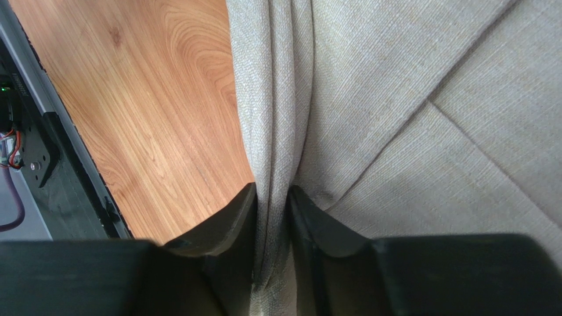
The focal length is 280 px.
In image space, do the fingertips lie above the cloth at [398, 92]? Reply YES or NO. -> NO.
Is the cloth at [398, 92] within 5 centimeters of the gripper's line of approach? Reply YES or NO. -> NO
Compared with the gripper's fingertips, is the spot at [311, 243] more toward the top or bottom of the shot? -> Bottom.
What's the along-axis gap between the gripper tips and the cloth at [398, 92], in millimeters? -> Approximately 11 millimeters.
